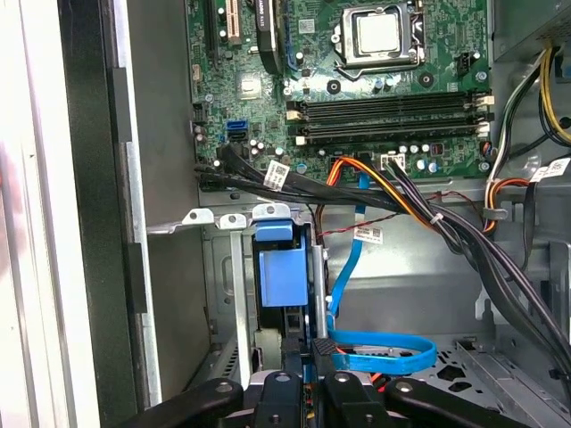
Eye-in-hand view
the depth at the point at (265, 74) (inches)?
About 11.7 inches

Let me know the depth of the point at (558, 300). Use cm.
About 26.8 centimetres

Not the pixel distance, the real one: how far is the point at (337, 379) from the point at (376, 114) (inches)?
About 9.0 inches

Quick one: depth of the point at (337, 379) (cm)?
About 11.3 centimetres

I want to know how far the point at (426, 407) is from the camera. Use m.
About 0.097 metres

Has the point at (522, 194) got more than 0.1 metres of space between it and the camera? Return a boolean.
True

